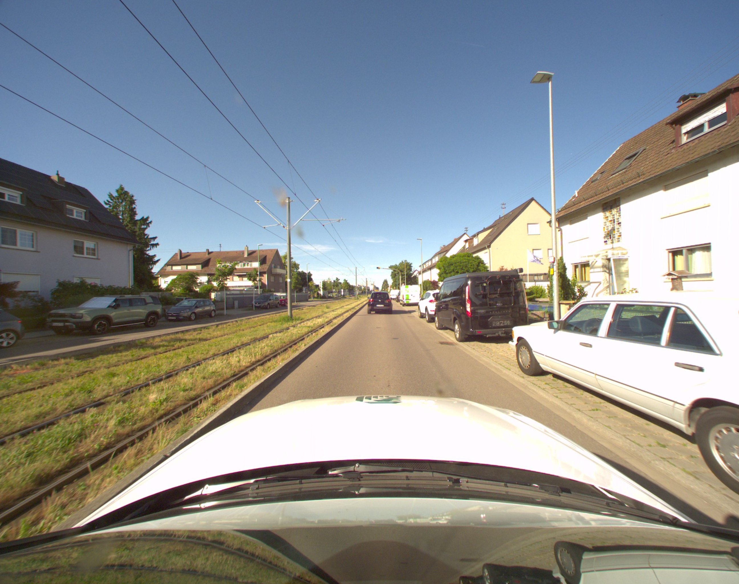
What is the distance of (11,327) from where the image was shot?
9798 mm

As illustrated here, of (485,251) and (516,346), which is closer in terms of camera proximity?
(516,346)

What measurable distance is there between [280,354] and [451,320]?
216 inches

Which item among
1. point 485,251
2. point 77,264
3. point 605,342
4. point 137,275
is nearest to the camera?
point 605,342

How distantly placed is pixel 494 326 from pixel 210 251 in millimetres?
70601

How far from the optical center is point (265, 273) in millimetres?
58111

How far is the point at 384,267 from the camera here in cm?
4677

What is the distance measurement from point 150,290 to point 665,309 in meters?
39.3

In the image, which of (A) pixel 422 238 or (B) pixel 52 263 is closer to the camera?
(B) pixel 52 263

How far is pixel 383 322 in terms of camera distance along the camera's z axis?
14.2 m

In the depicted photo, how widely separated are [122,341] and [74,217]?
19.8 m

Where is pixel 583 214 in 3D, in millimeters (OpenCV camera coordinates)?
(12274, -4379, 16235)

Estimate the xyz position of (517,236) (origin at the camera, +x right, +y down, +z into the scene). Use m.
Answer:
(15.06, -5.62, 29.14)

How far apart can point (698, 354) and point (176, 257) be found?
78.3 metres

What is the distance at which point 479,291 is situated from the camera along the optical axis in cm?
794

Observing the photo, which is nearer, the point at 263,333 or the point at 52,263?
the point at 263,333

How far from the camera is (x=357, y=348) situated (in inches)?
300

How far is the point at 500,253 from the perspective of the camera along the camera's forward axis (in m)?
29.1

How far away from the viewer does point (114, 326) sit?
13.5 metres

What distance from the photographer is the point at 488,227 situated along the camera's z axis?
3466cm

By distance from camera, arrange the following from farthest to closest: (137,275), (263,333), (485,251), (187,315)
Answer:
(137,275), (485,251), (187,315), (263,333)

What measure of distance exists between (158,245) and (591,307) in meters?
57.0

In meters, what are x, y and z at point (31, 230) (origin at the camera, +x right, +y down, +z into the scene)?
(-22.63, -3.89, 18.22)
